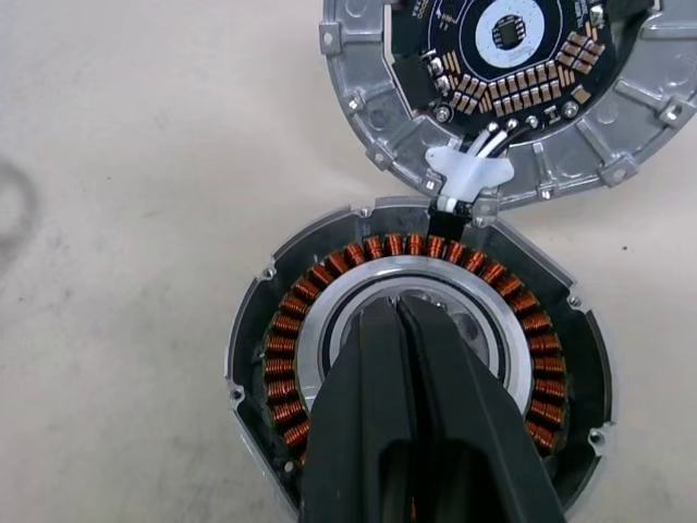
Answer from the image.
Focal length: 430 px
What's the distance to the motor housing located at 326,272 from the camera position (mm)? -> 123
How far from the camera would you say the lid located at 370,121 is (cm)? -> 11.9
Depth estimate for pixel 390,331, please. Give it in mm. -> 78
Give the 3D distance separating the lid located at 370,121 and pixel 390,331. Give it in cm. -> 6.6
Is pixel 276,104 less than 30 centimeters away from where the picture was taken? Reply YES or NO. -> YES
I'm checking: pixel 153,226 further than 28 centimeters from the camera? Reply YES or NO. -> NO
